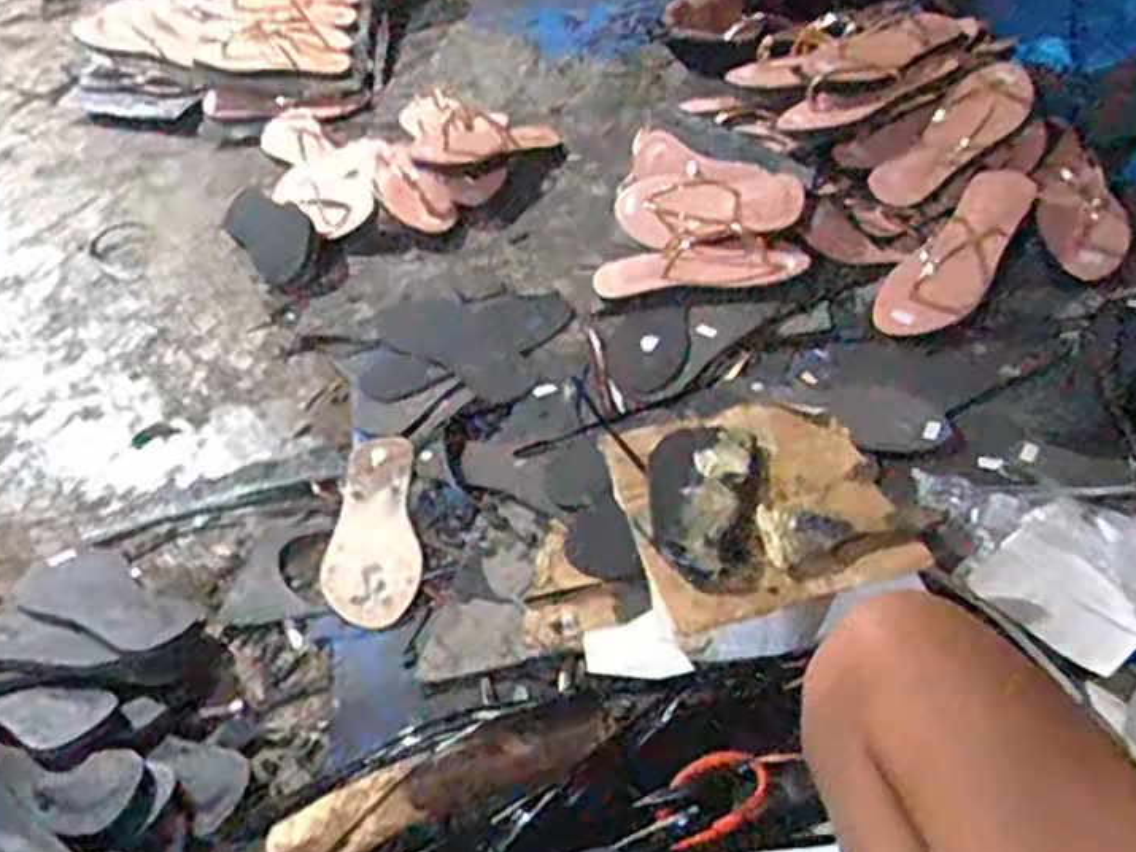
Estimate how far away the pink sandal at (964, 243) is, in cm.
108.8
